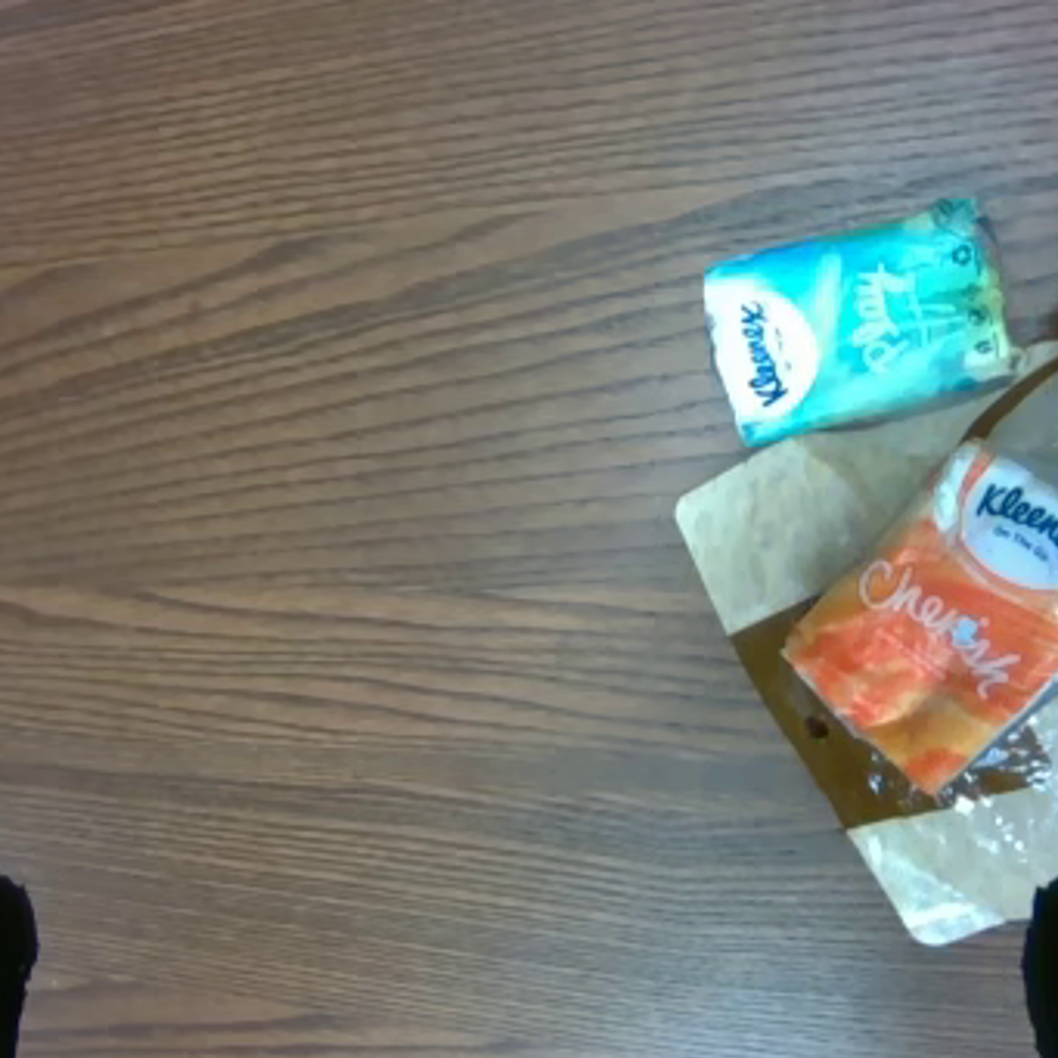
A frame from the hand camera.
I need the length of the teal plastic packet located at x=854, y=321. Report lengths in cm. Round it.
About 7 cm.

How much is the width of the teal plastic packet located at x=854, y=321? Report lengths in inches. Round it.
2 in

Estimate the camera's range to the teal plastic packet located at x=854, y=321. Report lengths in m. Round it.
It's 0.26 m away.

